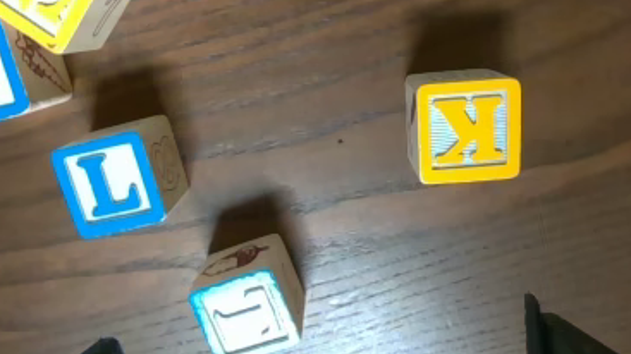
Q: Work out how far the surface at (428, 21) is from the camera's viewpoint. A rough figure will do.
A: About 0.19 m.
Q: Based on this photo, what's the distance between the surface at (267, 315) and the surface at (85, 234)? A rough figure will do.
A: About 0.06 m.
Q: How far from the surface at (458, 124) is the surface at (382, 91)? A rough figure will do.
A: About 0.04 m.
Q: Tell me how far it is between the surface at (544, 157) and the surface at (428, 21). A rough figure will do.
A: About 0.06 m.
